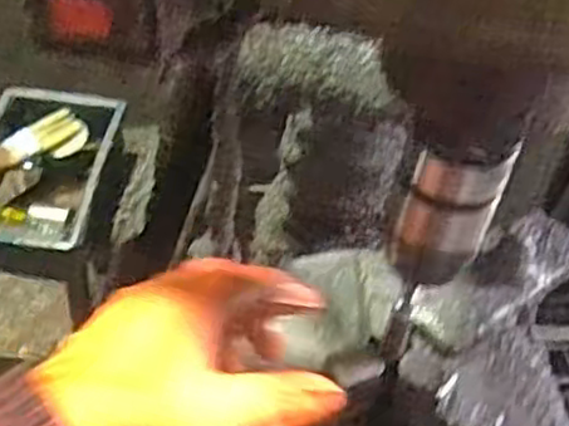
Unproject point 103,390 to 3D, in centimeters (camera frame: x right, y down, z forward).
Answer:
(-7.4, 7.3, 35.2)

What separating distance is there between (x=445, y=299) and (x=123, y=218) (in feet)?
0.805

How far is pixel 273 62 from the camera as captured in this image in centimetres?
51.6

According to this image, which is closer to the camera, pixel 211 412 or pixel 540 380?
pixel 211 412

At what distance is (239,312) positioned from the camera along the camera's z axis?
15.61 inches

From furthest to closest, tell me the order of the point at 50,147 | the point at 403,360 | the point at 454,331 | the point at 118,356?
1. the point at 50,147
2. the point at 454,331
3. the point at 403,360
4. the point at 118,356

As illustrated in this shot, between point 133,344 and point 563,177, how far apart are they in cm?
111.9

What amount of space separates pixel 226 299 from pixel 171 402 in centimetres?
5.2

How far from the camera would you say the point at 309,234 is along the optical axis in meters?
0.665

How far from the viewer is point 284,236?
26.31 inches

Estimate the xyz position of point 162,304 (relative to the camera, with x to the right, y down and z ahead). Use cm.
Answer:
(-5.3, 4.0, 37.2)

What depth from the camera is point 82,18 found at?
1.048 feet

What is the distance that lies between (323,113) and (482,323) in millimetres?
153

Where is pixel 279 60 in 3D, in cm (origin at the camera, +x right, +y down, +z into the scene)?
(-0.3, -9.1, 51.5)

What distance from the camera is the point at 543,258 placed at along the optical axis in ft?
1.772

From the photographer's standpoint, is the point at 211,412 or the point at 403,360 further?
the point at 403,360

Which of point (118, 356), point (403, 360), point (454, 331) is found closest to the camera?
point (118, 356)

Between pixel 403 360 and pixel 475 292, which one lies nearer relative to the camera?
pixel 403 360

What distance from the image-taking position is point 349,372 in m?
0.447

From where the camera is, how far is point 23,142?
0.625 m

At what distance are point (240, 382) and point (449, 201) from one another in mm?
120

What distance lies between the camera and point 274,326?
1.424 feet
